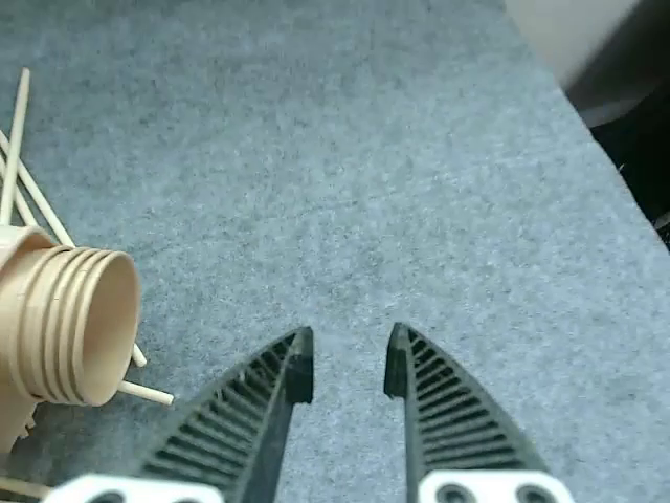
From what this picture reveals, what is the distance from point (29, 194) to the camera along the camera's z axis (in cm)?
30.2

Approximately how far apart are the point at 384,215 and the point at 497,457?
279 millimetres

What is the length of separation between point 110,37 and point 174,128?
9.9cm

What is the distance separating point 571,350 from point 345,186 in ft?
0.671

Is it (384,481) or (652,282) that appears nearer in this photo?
(384,481)

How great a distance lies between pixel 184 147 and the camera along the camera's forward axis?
13.45 inches

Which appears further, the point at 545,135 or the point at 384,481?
the point at 545,135

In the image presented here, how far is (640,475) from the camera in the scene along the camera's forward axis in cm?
31.7

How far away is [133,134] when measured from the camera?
0.337m

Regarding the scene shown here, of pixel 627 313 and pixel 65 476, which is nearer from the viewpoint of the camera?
pixel 65 476

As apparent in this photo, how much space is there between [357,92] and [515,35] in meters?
0.201

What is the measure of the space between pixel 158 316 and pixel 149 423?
6.2 centimetres

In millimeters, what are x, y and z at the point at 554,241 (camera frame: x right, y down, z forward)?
(170, -8, 382)

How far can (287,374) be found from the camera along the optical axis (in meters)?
0.113

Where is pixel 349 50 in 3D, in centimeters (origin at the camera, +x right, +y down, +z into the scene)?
(0.5, -17.8, 42.0)

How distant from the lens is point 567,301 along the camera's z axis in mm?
362

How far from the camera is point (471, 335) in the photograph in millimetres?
332

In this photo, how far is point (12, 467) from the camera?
0.242 m

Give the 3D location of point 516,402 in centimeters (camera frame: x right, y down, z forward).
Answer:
(11.6, 10.2, 31.9)

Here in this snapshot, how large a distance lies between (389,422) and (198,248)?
0.167 metres

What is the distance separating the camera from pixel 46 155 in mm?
316
